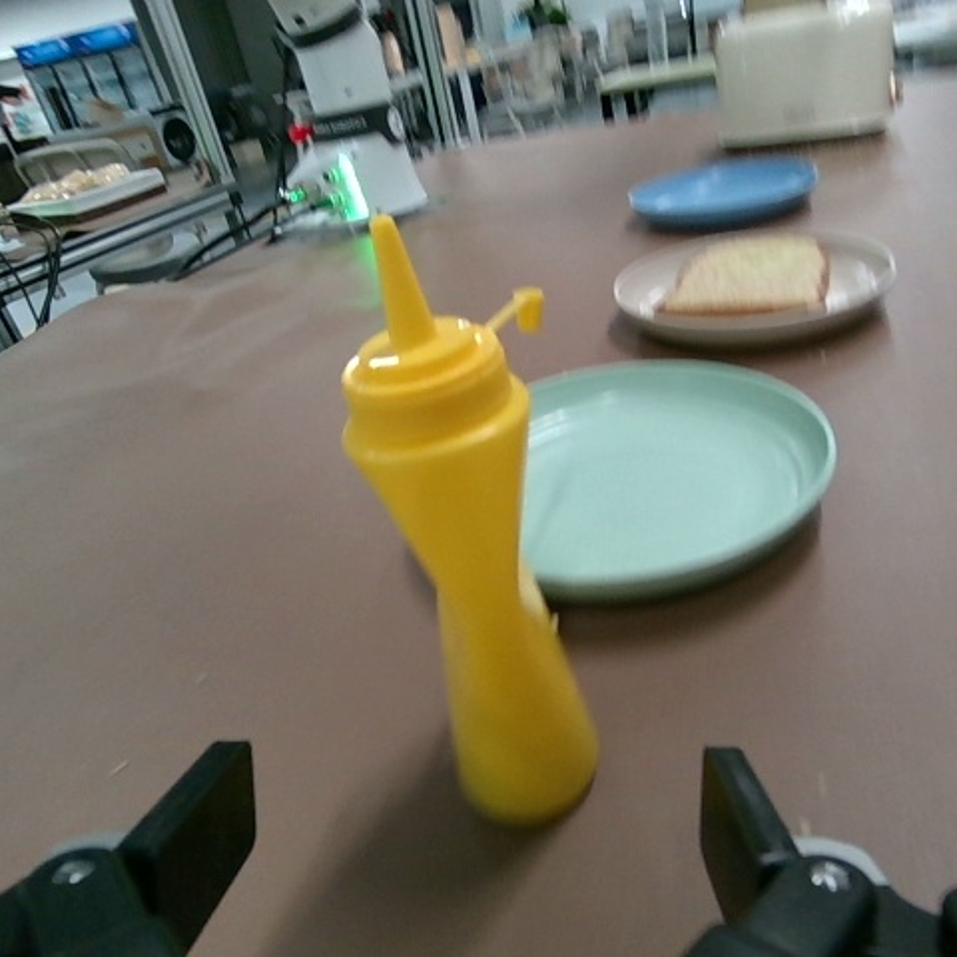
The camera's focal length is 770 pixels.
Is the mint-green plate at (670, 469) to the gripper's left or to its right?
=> Right.
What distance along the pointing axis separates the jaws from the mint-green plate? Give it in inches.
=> ~9 inches.
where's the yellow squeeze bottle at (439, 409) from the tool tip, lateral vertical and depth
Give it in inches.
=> Left by 0 inches, then up by 3 inches, then forward by 0 inches.
